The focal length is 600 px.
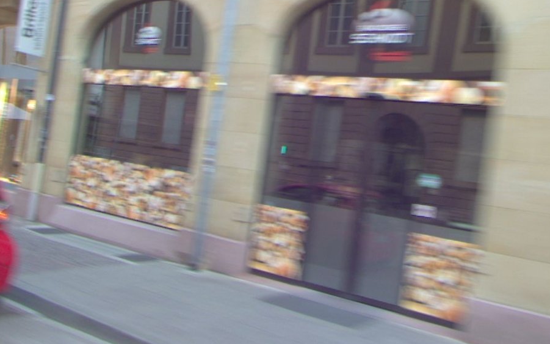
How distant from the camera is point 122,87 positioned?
9.71m

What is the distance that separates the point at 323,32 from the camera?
9859 mm

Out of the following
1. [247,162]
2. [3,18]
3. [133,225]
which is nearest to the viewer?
[247,162]

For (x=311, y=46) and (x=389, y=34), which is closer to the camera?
(x=389, y=34)

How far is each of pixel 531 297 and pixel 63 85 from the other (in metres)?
8.09

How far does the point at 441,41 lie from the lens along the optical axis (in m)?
9.15

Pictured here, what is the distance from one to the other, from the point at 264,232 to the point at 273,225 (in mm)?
169

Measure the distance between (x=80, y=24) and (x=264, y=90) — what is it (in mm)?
4208

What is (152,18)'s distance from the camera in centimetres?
1083

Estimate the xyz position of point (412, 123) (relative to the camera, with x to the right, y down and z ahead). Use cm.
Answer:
(303, -102, 1306)

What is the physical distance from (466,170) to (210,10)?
39.7 feet

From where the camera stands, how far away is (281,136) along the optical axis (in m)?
8.12

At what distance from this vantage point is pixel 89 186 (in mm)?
10023

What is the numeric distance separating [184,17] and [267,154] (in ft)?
12.3

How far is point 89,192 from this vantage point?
395 inches

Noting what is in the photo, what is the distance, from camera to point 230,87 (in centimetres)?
803

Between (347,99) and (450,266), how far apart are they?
221 centimetres

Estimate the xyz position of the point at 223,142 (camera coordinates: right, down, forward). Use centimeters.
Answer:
(-67, -38, 802)

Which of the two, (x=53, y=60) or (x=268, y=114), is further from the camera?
(x=53, y=60)

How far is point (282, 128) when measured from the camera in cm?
813

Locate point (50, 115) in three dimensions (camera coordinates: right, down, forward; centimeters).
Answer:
(-372, -92, 1037)

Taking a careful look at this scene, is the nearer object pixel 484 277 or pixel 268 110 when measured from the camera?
pixel 484 277

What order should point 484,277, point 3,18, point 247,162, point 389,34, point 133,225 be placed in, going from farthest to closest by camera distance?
point 3,18 → point 133,225 → point 247,162 → point 389,34 → point 484,277
